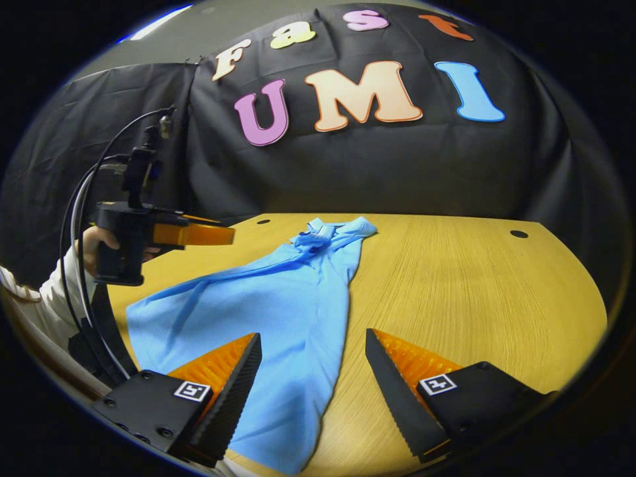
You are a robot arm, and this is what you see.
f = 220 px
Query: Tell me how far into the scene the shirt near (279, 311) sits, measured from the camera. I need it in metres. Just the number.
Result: 0.270
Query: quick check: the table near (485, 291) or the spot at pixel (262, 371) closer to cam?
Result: spot at pixel (262, 371)
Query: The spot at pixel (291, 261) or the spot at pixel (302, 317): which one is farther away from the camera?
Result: spot at pixel (291, 261)
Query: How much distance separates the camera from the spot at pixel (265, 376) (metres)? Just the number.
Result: 0.164
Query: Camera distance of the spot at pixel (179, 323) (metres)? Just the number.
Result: 0.244
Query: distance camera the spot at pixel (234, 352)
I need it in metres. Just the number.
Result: 0.103
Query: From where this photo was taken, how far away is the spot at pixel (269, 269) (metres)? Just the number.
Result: 0.383
